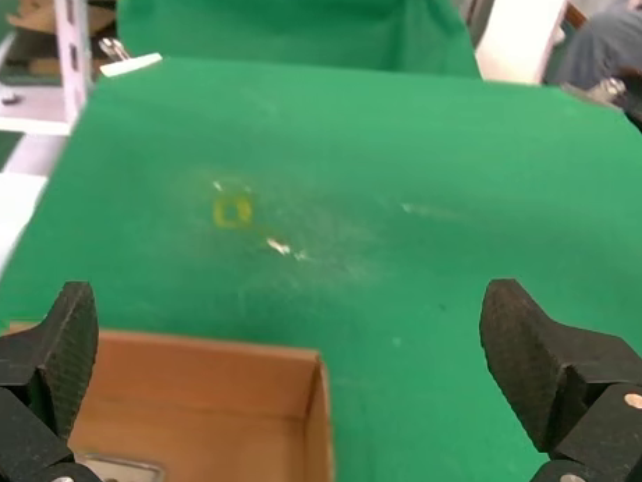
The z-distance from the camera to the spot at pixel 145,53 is 115 centimetres.
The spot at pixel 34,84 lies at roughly 145 centimetres from the camera.
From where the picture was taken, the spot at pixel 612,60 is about 200 centimetres away.
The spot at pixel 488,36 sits 185 centimetres from the camera.
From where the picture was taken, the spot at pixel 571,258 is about 51 centimetres away.
